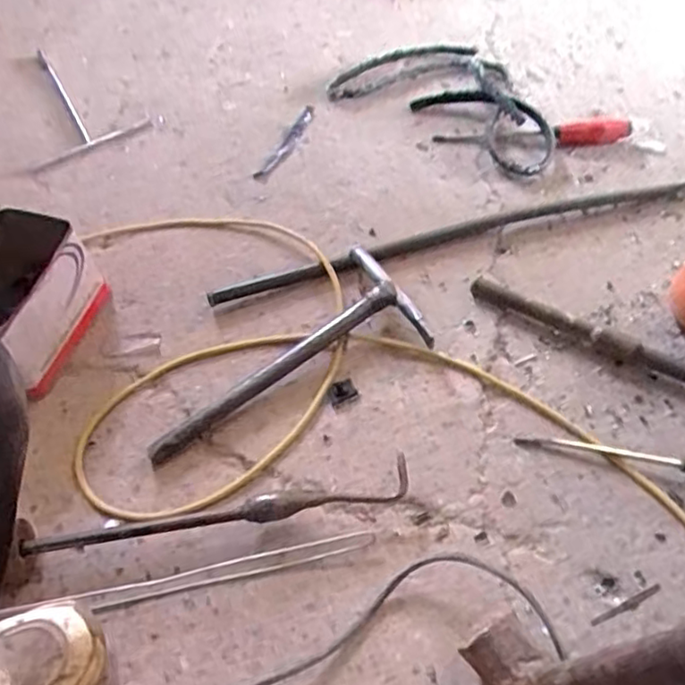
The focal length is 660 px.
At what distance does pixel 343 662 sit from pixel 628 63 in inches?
37.23

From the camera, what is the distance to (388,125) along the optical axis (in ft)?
3.095

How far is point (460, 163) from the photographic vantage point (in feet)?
2.947

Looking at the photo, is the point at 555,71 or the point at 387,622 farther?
the point at 555,71

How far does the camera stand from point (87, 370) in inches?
29.40

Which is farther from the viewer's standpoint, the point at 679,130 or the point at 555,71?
the point at 555,71

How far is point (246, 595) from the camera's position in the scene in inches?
22.78

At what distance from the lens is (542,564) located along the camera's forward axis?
0.586 m

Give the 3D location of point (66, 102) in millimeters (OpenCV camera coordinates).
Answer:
(-405, -352, 962)

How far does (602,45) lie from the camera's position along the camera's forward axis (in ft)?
3.432

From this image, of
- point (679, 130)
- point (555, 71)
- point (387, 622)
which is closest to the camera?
point (387, 622)

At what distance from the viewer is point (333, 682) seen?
1.760ft

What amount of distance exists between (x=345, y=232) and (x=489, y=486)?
37.2cm

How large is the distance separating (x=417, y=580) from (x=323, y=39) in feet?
2.912

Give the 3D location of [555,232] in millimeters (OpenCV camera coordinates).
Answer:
(266, -138, 817)

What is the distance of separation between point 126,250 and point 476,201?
0.455 meters

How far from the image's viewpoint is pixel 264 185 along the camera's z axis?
892 mm

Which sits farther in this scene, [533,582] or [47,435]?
[47,435]

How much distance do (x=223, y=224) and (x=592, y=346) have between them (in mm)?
471

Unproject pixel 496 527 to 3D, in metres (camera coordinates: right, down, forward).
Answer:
(0.142, 0.171, 0.605)

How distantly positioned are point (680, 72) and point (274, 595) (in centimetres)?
94.1

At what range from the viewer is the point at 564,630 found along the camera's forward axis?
55.3 cm

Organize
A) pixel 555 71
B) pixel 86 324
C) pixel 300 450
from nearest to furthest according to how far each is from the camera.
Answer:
pixel 300 450
pixel 86 324
pixel 555 71
